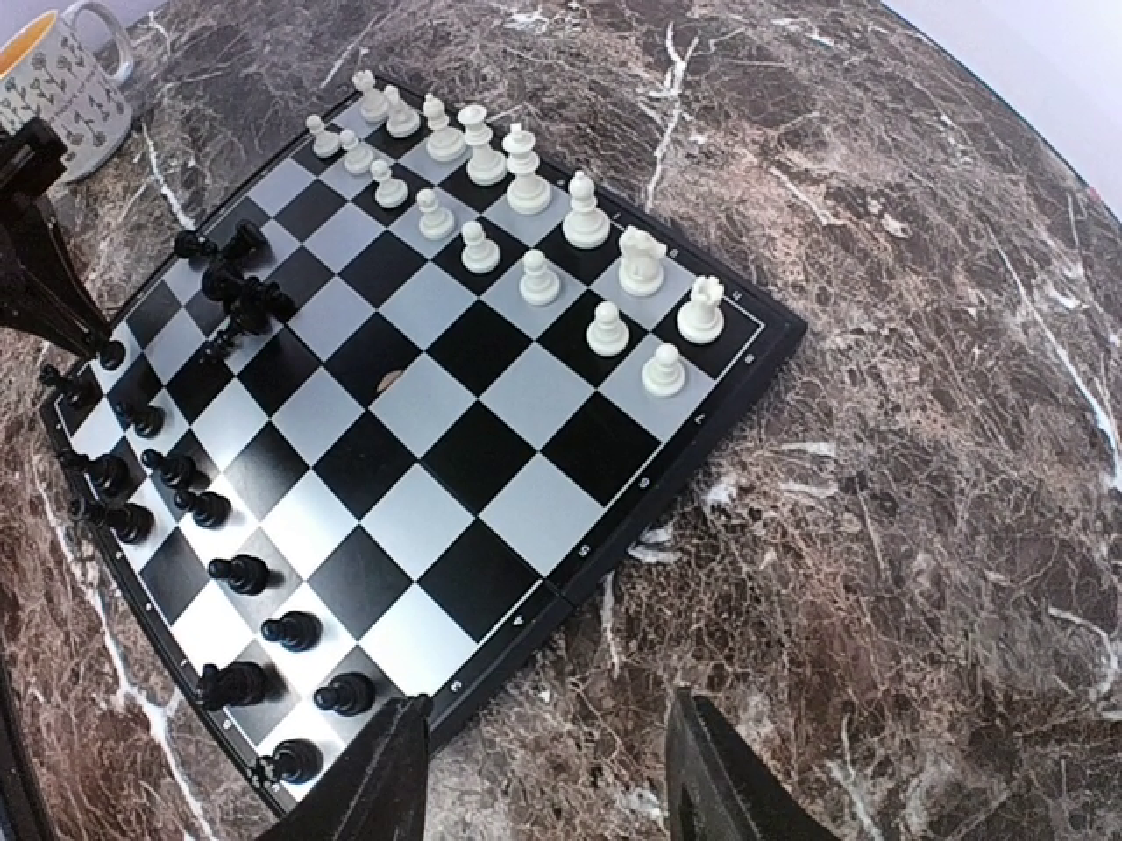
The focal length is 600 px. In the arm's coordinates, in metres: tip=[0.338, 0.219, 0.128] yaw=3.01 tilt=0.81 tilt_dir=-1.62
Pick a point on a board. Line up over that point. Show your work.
Board: at (430, 459)
Spot straight below the gripper: (576, 682)
Error right in the picture ≈ -0.052 m
Error up in the picture ≈ 0.081 m
Picture right, in the arm's axes = (cos(yaw), sin(yaw)) = (cos(3.01), sin(3.01)) = (-0.991, 0.131)
Picture up, in the arm's axes = (-sin(yaw), cos(yaw)) = (-0.131, -0.991)
Move = error right · picture right + error up · picture up = -0.052 · (-0.991, 0.131) + 0.081 · (-0.131, -0.991) = (0.041, -0.087) m
New position = tip + move = (0.338, 0.219) + (0.041, -0.087) = (0.379, 0.132) m
Length of the move = √(0.041² + (-0.087)²) = 0.096 m
Already lined up (within 0.02 m)? 0.096 ≥ 0.02, so no
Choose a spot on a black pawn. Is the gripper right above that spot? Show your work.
Black pawn: at (347, 696)
Spot straight below the gripper: (576, 682)
Error right in the picture ≈ -0.078 m
Error up in the picture ≈ -0.007 m
Picture right, in the arm's axes = (cos(yaw), sin(yaw)) = (cos(3.01), sin(3.01)) = (-0.991, 0.131)
Picture up, in the arm's axes = (-sin(yaw), cos(yaw)) = (-0.131, -0.991)
Move = error right · picture right + error up · picture up = -0.078 · (-0.991, 0.131) + (-0.007) · (-0.131, -0.991) = (0.078, -0.003) m
New position = tip + move = (0.338, 0.219) + (0.078, -0.003) = (0.416, 0.216) m
Length of the move = √(0.078² + (-0.003)²) = 0.078 m
Lined up (within 0.02 m)? 0.078 ≥ 0.02, so no
